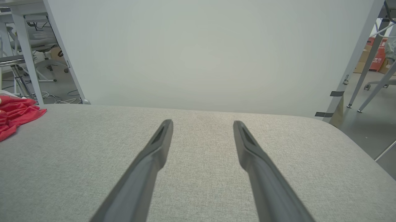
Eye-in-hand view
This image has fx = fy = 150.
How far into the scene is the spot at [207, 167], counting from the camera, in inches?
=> Approx. 10.9 in.
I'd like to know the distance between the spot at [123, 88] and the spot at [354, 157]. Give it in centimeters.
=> Approx. 85.7 cm.
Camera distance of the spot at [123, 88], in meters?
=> Approx. 0.747 m.
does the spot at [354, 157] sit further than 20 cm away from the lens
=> Yes.
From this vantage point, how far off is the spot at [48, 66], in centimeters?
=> Approx. 206.0 cm.
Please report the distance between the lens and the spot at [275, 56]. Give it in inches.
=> Approx. 21.2 in.
